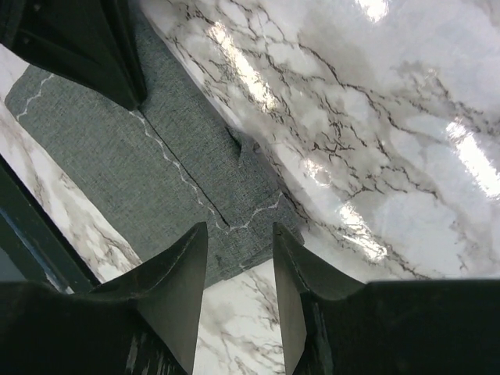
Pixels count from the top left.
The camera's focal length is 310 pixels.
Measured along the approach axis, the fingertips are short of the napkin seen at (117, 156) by 11.4 cm.
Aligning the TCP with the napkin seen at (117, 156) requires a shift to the left.
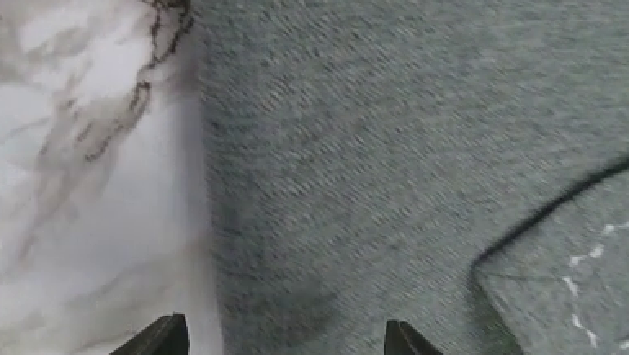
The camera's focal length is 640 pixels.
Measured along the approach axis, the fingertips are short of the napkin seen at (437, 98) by 4.7 cm.
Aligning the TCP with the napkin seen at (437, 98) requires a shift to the right.
